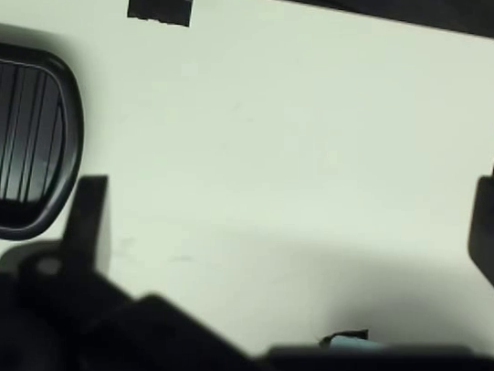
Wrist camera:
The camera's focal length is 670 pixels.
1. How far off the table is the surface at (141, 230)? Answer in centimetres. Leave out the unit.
0.0
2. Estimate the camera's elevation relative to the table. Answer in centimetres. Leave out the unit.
53.5
